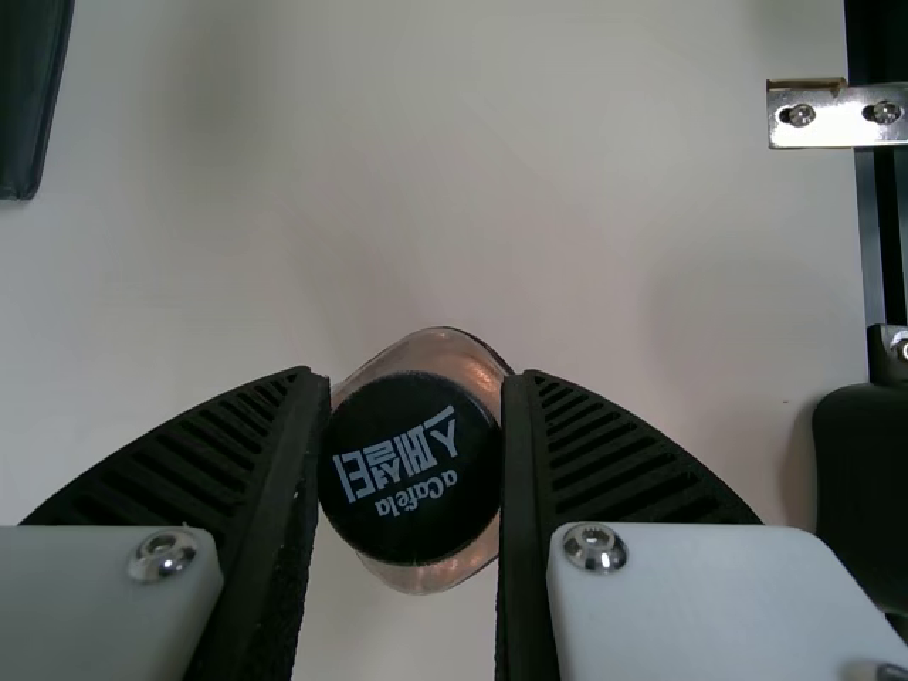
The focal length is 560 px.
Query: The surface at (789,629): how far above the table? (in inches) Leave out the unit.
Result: 8.4
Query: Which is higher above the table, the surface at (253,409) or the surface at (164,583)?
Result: surface at (164,583)
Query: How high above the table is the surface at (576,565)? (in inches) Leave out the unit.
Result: 8.2
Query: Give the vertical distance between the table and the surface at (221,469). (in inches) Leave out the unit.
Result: 7.6
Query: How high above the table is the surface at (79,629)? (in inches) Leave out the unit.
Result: 8.8
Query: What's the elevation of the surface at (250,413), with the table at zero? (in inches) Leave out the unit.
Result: 7.0
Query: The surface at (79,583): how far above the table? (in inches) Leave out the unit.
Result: 8.7
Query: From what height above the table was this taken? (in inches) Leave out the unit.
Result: 11.0
